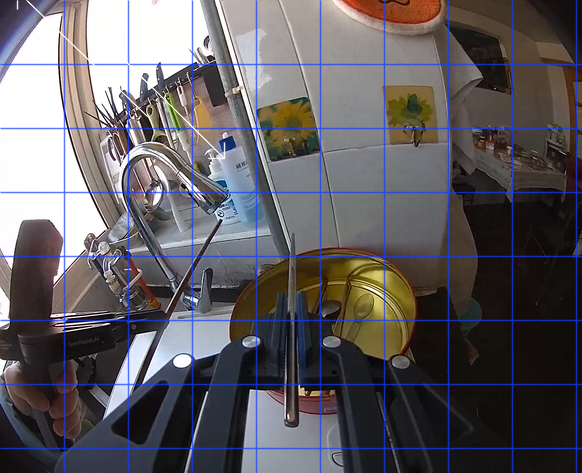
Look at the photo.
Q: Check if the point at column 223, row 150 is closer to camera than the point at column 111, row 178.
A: Yes.
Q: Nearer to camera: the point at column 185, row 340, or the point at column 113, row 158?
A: point at column 185, row 340
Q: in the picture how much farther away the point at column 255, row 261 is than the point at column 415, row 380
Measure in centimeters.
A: 47
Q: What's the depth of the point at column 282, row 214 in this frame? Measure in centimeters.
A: 38
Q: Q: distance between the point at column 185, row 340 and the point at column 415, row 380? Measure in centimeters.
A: 46
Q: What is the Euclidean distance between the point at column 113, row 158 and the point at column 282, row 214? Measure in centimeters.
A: 63
